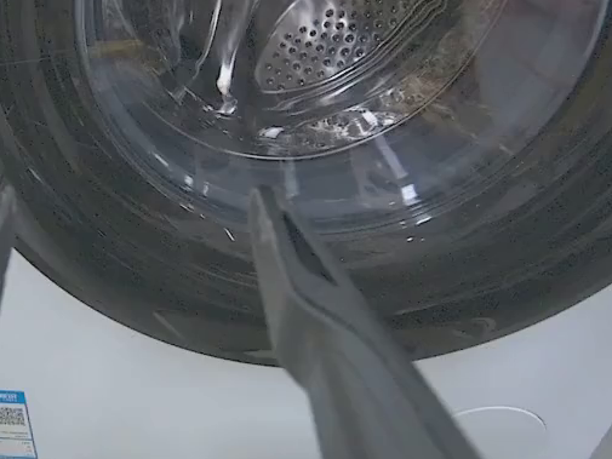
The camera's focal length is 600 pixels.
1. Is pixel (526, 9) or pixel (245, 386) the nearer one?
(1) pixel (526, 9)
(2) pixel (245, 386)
(1) pixel (526, 9)
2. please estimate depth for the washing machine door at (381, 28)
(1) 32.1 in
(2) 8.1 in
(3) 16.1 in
(3) 16.1 in
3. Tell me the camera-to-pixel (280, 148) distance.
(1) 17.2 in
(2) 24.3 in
(1) 17.2 in
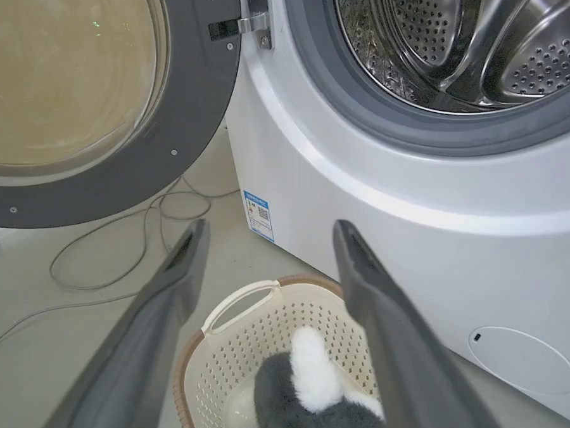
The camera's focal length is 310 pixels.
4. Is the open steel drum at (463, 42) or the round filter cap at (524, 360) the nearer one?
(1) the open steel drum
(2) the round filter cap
(2) the round filter cap
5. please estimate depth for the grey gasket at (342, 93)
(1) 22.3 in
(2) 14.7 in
(2) 14.7 in
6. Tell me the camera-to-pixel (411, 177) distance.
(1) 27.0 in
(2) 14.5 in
(2) 14.5 in
